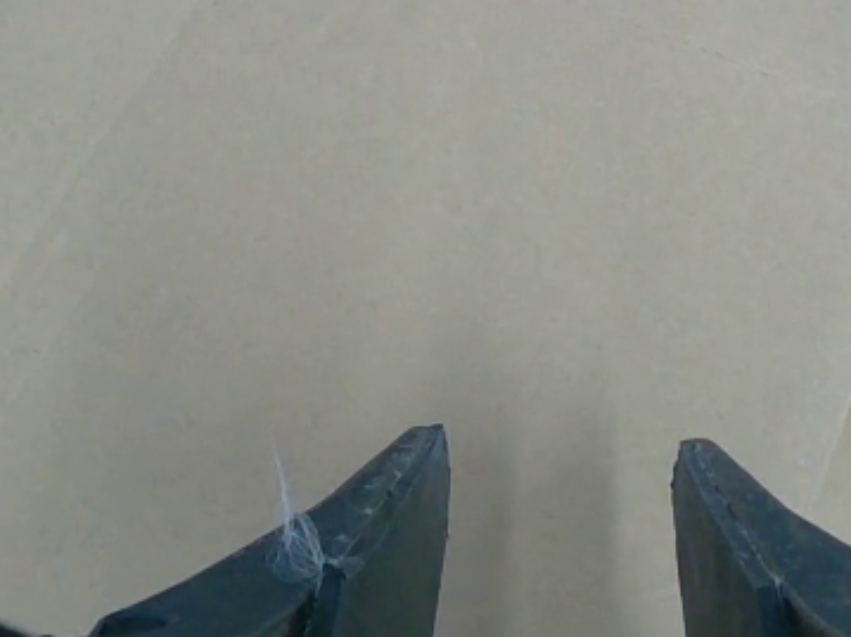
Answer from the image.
- Distance from the jaw tips to the paper box located at [513, 133] along the approach axis?
1) 4.8 cm 2) 2.6 cm 3) 8.8 cm 4) 16.1 cm
- 3) 8.8 cm
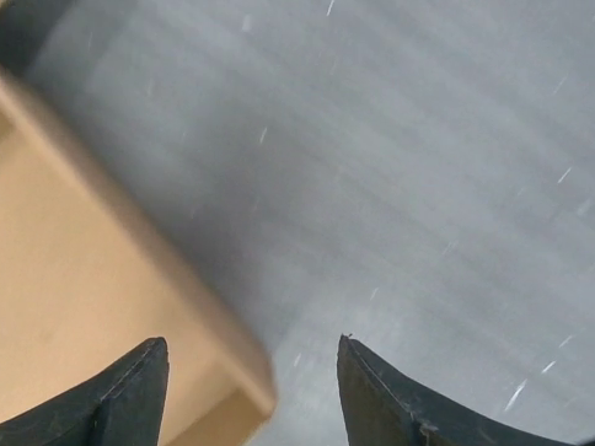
- Distance from the jaw tips to the box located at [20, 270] along the approach axis?
1) 16.4 cm 2) 30.8 cm 3) 8.7 cm
- 3) 8.7 cm
